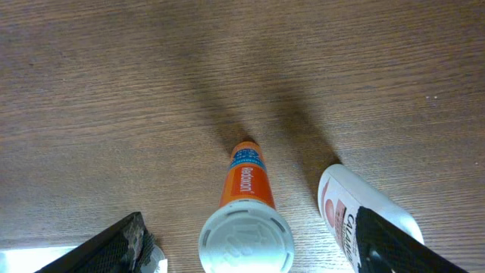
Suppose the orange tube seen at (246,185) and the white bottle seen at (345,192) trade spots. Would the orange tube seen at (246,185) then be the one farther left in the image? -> no
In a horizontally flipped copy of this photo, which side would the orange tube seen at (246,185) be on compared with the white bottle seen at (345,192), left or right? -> right
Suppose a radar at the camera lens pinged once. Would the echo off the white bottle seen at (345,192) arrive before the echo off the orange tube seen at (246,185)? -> no
